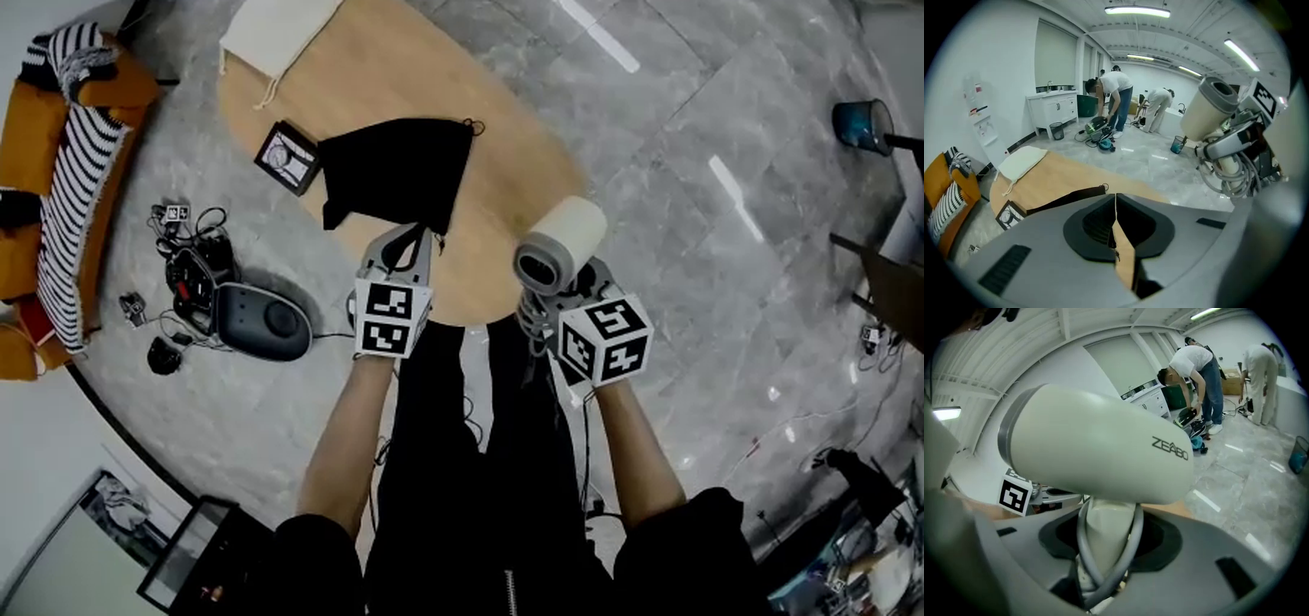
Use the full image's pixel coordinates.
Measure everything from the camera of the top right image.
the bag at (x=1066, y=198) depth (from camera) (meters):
0.32
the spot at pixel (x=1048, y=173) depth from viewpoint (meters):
0.40
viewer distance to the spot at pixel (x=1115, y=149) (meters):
1.39
